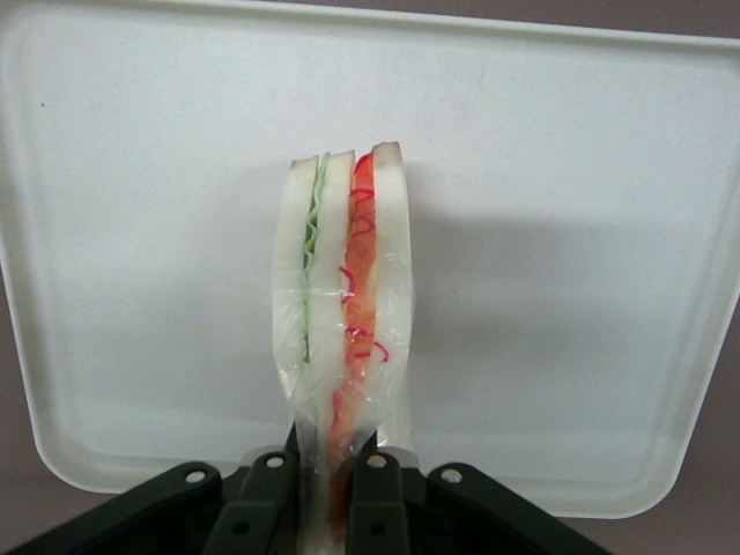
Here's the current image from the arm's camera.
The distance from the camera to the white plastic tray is 23 cm.
